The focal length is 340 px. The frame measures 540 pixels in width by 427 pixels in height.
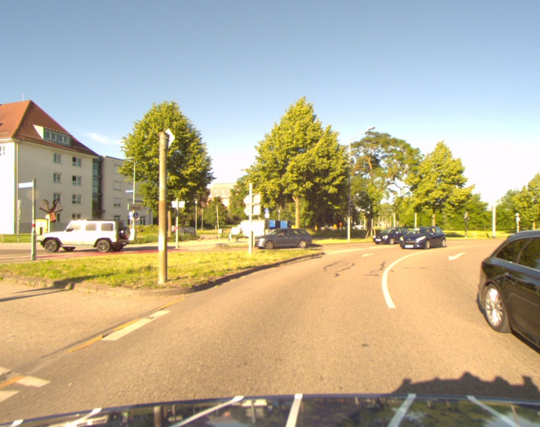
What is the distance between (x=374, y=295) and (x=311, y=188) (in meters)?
17.9

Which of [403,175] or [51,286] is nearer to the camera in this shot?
[51,286]

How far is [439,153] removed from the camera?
125 ft

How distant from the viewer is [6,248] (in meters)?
24.9

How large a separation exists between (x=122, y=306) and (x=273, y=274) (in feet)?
17.9

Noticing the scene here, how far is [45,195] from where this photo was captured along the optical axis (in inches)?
1845

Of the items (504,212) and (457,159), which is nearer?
(457,159)

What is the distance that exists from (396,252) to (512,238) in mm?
37805

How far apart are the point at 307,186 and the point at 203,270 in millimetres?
16005

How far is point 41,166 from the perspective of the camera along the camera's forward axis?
46507 millimetres

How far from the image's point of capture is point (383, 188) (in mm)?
39837

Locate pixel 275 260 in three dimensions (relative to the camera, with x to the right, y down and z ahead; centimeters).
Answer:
(31, 202, 1415)

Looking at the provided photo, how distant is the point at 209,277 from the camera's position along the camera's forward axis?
980 cm

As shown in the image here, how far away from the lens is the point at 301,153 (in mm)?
26984

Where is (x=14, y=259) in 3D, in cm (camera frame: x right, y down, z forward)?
(-1238, 227, 1754)

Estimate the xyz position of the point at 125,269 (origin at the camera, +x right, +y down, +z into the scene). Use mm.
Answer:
(-4816, 1917, 11765)

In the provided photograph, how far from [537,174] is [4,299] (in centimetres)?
6315

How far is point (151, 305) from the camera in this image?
7.28 metres

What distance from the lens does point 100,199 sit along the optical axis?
5542 cm

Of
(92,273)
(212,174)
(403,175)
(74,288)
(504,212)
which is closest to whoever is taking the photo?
(74,288)

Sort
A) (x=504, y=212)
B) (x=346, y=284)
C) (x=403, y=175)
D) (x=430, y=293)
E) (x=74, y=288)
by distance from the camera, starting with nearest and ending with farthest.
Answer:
(x=430, y=293) → (x=74, y=288) → (x=346, y=284) → (x=403, y=175) → (x=504, y=212)

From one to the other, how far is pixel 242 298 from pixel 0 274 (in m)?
8.11
